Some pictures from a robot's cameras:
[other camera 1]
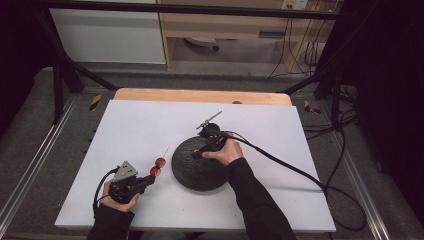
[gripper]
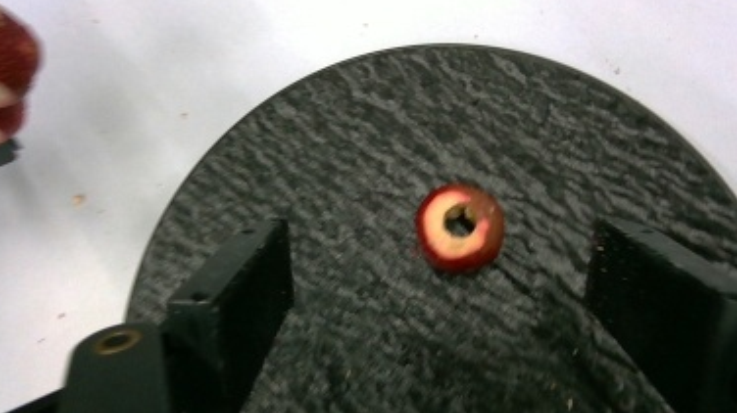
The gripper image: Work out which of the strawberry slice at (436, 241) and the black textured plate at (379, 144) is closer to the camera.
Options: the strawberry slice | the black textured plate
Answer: the strawberry slice
